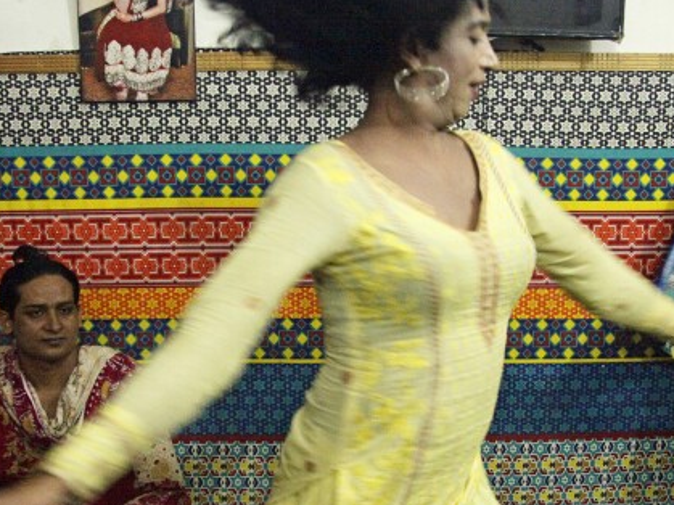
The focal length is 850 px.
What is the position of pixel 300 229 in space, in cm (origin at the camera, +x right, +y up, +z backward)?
(-5, 3, -119)

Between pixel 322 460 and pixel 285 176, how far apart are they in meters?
0.45

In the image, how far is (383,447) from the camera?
1.29m

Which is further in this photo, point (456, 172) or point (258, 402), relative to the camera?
point (258, 402)

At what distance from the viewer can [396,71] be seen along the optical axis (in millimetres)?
1372

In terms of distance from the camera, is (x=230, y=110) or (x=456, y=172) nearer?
(x=456, y=172)

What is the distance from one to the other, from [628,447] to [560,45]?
126 cm

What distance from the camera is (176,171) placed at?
8.09ft

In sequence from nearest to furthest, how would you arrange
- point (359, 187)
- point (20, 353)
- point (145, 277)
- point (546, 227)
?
point (359, 187)
point (546, 227)
point (20, 353)
point (145, 277)

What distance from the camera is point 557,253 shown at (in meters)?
1.54

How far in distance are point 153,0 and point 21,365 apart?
1071 millimetres

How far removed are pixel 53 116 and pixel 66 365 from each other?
75 centimetres

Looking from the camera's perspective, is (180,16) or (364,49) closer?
(364,49)

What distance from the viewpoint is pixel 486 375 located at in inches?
53.7

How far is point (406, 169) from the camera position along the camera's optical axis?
1335 mm

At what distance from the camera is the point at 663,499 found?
2732mm

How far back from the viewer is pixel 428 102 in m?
1.37

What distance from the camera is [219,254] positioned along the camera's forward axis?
2514 millimetres

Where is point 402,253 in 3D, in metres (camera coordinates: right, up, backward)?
(0.09, 0.00, -1.23)

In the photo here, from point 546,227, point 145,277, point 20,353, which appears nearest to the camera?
point 546,227

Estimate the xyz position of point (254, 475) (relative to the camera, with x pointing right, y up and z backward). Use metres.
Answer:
(-0.26, -0.69, -2.57)

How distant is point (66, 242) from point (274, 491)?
1.35 metres

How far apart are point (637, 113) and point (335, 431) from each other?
1712mm
